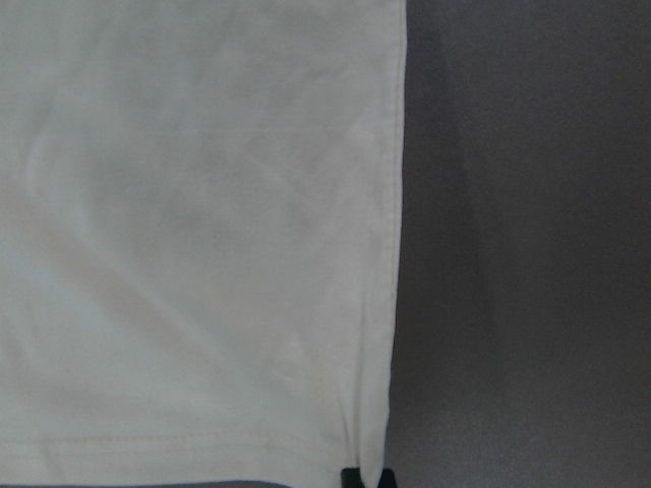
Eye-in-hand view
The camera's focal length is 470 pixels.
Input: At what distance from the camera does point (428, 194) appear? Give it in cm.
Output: 17.2 cm.
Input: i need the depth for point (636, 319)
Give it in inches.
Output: Somewhere near 6.8 in.
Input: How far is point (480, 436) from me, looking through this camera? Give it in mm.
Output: Roughly 181 mm from the viewpoint.
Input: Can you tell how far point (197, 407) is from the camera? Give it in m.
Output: Its depth is about 0.181 m.
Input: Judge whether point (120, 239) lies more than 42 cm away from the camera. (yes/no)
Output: No.
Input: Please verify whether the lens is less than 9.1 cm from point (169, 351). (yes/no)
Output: No.
